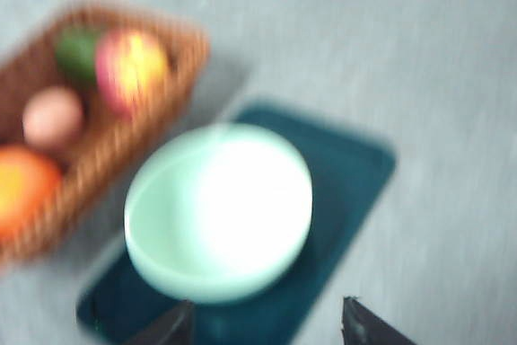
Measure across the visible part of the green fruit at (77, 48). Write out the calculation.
Real size ~ 5.3 cm
Endpoints: (73, 81), (80, 28)
Apparent size = sqrt((80 - 73)**2 + (81 - 28)**2) = 53 px
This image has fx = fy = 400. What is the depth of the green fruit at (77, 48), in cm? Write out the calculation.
Distance from the camera = focal length * real size / apparent size = 400 * 5.3 / 53 = 40.0 cm
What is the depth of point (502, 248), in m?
0.31
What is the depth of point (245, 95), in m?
0.42
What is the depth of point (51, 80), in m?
0.43
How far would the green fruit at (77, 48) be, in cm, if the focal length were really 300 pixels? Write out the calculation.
Distance from the camera = focal length * real size / apparent size = 300 * 5.3 / 53 = 30.0 cm
